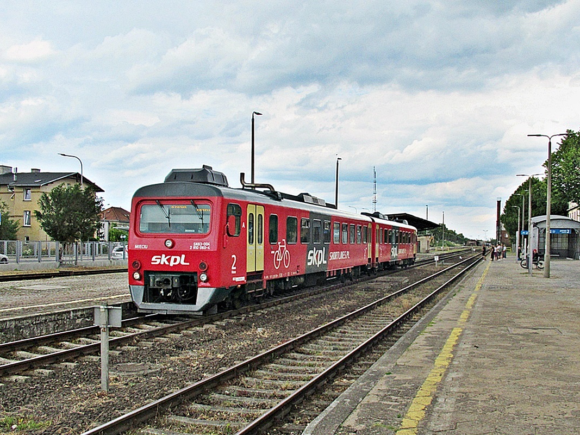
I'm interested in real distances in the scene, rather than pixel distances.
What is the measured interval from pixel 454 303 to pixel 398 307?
5.45 feet

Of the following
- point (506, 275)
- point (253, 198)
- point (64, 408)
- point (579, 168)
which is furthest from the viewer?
point (506, 275)

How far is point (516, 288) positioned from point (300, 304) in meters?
9.74

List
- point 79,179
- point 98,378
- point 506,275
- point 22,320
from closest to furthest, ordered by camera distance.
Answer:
point 98,378, point 22,320, point 506,275, point 79,179

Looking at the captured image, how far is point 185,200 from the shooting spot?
41.5 feet

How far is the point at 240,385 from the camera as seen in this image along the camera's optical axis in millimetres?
7539

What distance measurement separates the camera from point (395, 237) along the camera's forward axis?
33.9 m

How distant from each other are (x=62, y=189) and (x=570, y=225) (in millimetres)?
40211

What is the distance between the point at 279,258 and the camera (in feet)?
51.8

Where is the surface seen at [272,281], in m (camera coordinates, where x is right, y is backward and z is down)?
(-0.47, -16.14, 1.66)

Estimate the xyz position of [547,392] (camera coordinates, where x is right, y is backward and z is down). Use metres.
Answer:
(2.71, -6.58, 1.85)

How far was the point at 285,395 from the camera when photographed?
6961mm

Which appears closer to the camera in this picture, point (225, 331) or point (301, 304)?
point (225, 331)

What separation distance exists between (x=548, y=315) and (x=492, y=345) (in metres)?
5.00

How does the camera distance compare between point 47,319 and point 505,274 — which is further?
point 505,274

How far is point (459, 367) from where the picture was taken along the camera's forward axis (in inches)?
309

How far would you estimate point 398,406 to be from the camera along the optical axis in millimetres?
6125

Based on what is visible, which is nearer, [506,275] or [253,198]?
[253,198]

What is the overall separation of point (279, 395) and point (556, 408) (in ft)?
9.40

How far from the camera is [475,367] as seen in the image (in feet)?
25.9

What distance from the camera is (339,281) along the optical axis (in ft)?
80.5

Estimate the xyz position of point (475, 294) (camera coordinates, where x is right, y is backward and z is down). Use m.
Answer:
(5.72, -19.21, 2.38)

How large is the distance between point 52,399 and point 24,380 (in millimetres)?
1062
